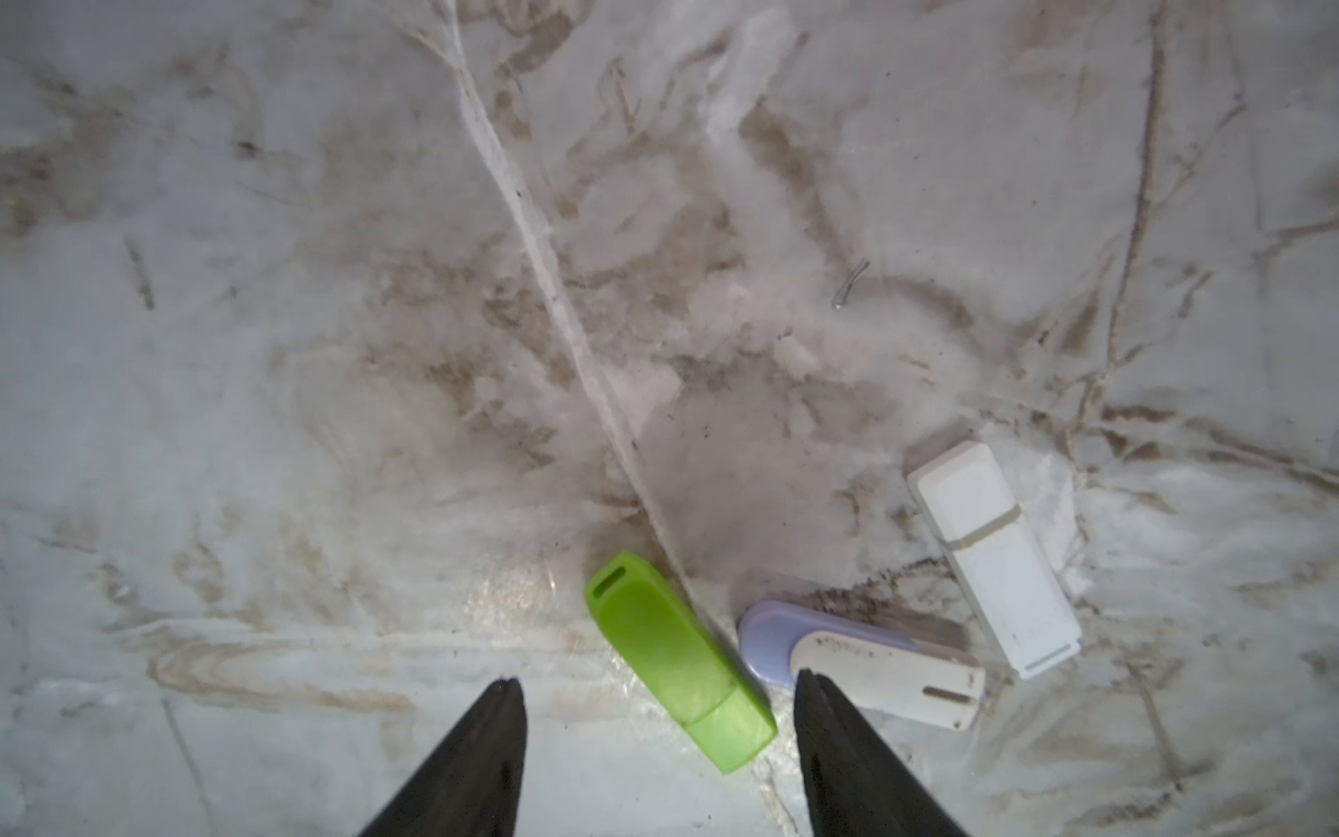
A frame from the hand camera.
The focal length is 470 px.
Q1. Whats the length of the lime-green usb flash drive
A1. 2.3 in

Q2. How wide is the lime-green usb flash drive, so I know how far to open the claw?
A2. 0.7 in

